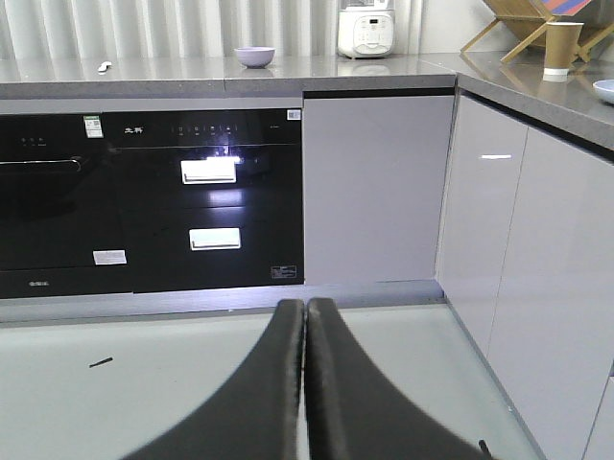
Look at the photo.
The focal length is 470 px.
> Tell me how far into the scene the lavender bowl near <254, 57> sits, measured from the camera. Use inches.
60.3 inches.
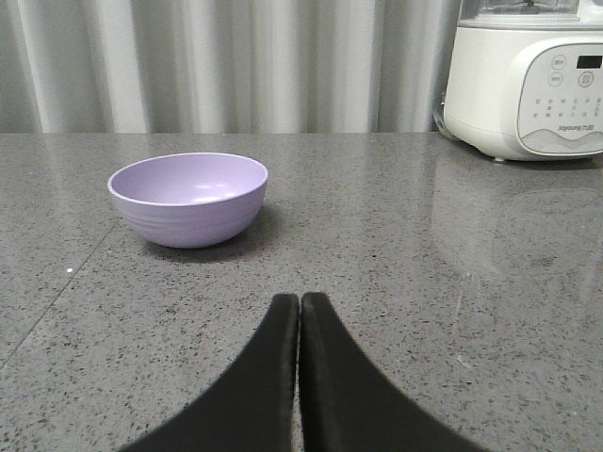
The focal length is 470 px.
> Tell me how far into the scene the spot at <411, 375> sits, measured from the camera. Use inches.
10.5 inches.
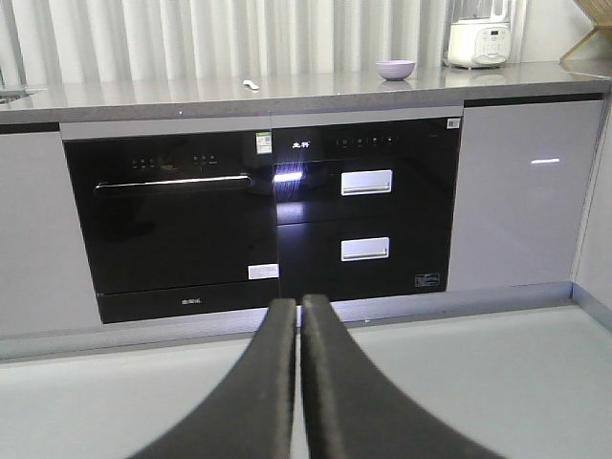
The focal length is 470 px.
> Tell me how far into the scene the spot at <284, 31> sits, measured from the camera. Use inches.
75.2 inches.
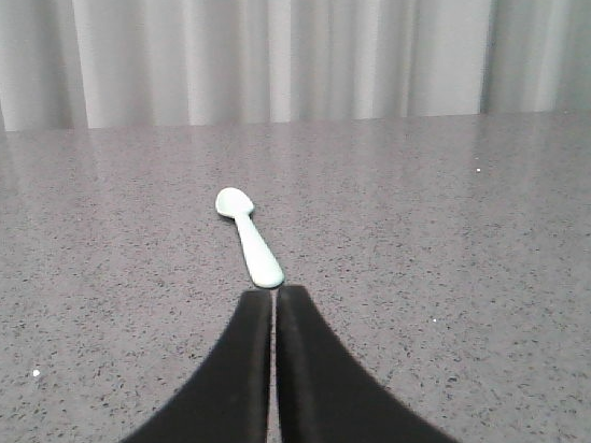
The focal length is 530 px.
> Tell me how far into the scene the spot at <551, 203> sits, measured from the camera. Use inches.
19.3 inches.
